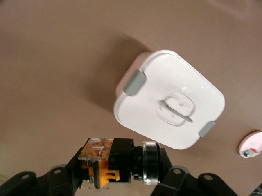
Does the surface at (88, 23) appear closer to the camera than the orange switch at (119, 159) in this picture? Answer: no
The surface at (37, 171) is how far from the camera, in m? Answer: about 0.617 m
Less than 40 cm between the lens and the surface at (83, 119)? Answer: no
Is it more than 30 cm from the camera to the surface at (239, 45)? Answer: yes
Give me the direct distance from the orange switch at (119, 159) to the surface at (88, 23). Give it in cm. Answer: about 43.4 cm
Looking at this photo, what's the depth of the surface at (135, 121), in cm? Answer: about 44.1 cm
